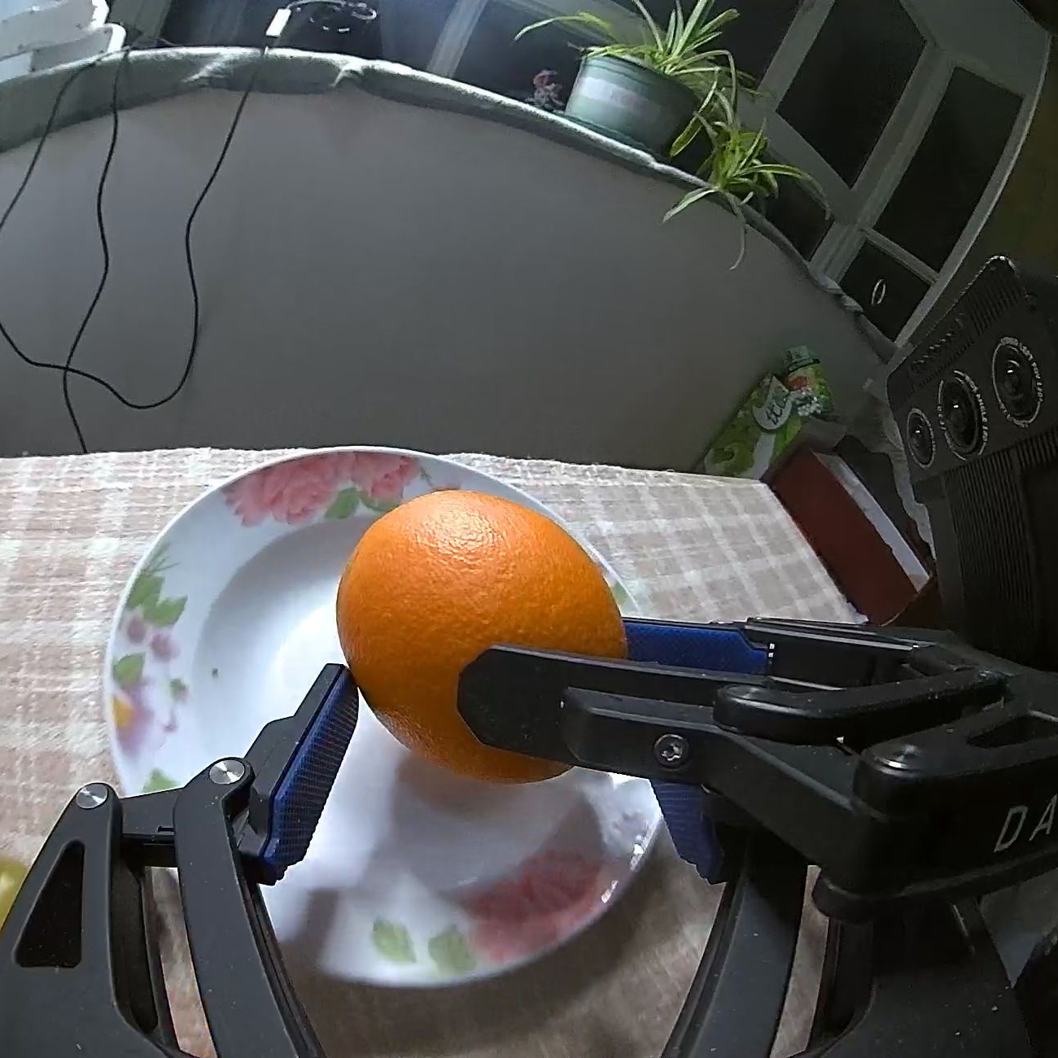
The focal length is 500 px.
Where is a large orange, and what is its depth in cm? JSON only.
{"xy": [455, 574], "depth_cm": 9.5}
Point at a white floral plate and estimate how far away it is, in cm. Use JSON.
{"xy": [428, 876], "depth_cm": 11.5}
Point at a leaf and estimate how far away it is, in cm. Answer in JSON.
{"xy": [391, 938], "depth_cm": 9.0}
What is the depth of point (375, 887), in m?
0.105
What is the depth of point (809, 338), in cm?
67.5
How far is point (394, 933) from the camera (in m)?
0.092
